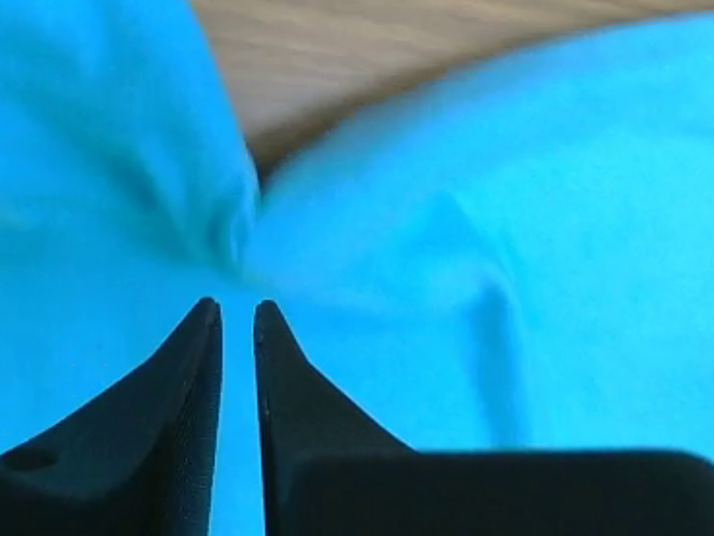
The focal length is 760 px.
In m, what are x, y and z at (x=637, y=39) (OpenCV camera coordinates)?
(0.093, -0.076, 0.260)

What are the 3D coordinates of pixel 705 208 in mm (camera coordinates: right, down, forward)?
(126, -22, 291)

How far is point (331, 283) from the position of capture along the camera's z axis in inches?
9.01

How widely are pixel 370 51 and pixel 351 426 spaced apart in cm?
15.7

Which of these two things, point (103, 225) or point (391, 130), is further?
point (391, 130)

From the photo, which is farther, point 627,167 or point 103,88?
point 627,167

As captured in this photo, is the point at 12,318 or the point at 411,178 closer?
the point at 12,318

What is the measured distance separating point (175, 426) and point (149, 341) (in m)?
0.137

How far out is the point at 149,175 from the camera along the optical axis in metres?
0.201

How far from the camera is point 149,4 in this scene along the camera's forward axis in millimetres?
185

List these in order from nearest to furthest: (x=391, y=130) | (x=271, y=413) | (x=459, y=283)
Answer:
(x=271, y=413), (x=391, y=130), (x=459, y=283)

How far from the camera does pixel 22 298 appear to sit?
19.7cm

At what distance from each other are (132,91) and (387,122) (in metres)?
0.076

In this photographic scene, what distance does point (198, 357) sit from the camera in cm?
10.9

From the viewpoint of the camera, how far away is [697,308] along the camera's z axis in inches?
11.85

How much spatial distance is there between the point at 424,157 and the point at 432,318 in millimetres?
55

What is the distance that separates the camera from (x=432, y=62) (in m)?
0.230

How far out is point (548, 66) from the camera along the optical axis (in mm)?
246

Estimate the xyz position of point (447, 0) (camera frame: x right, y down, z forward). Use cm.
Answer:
(2.7, -8.0, 22.8)

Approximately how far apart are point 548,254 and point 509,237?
0.018 m

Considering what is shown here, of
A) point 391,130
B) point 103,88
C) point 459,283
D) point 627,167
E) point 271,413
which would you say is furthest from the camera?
point 627,167

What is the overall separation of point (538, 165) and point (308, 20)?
9.2 cm

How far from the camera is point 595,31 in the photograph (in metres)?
0.254
